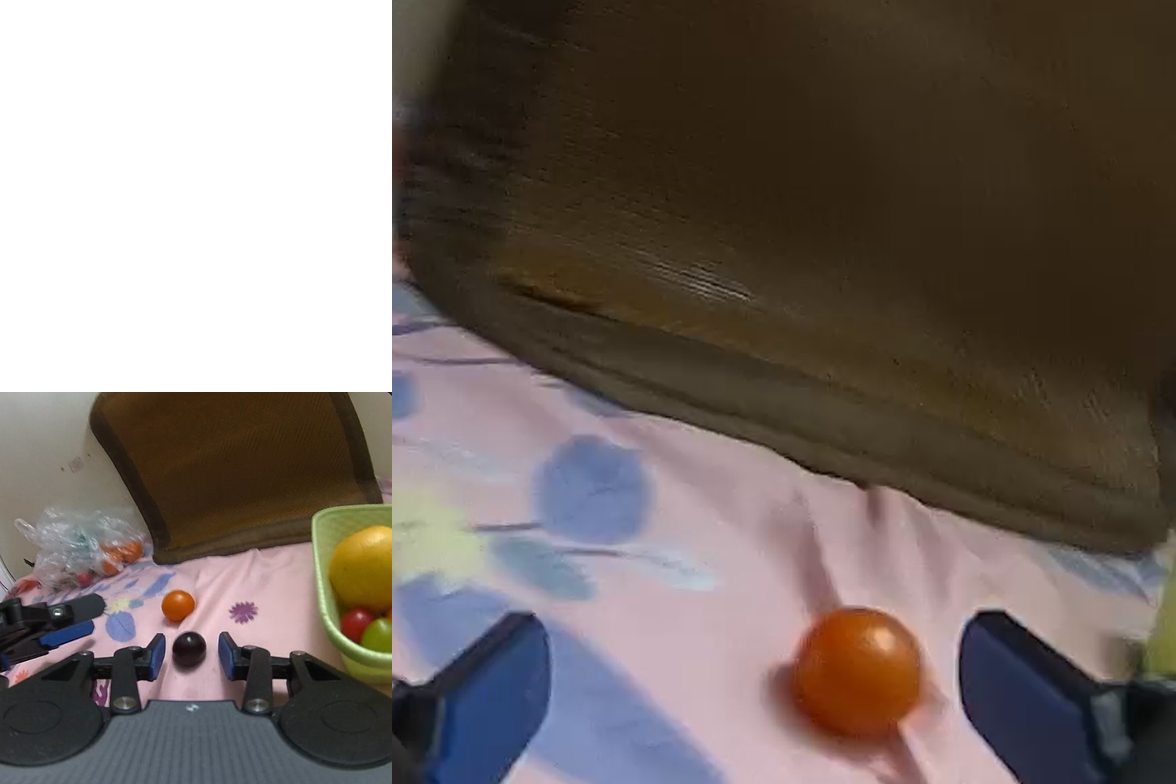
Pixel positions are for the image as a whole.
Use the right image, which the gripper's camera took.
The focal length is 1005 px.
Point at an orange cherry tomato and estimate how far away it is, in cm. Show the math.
Position in the image: (858, 670)
Opposite edges: (827, 740), (890, 614)
Apparent span = √((890 − 827)² + (740 − 614)²) = 141 px
True span ≈ 3.1 cm
Depth = focal length × true span ÷ apparent span = 1005 × 3.1 ÷ 141 = 22.1 cm
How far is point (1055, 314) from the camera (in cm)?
42.5
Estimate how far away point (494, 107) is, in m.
0.320
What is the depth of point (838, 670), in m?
0.213
